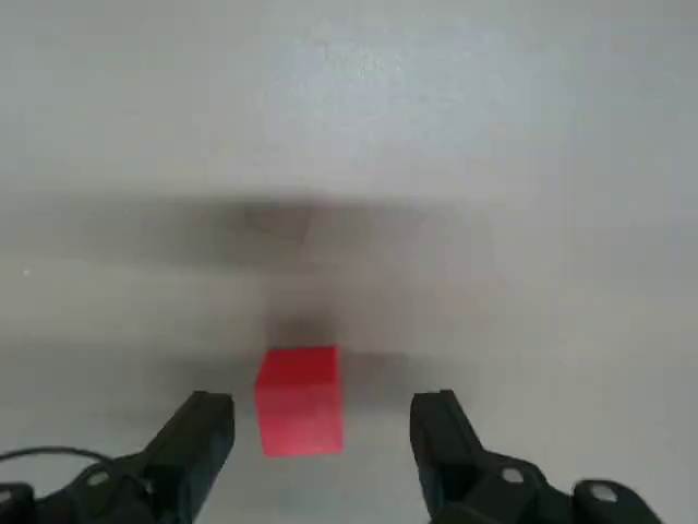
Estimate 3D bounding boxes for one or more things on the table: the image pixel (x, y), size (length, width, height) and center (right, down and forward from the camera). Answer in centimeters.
1. red cube: [298, 400]; [3.5, 3.4, 3.4]; [-2.1, 6.0, 19.1] cm

